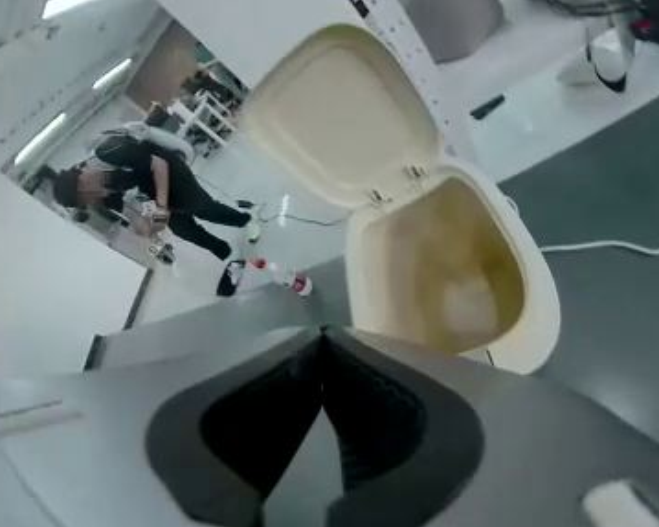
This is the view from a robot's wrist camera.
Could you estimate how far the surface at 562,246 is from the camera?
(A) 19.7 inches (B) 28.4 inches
A
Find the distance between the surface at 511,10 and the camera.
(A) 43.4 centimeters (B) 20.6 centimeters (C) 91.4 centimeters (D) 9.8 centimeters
A
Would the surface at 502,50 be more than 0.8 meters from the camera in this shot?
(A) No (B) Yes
A
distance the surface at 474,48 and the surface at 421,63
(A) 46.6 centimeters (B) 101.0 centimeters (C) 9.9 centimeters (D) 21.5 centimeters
D
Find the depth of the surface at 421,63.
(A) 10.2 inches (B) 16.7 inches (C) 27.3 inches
B
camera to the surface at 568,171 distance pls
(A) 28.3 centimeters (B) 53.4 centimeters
B
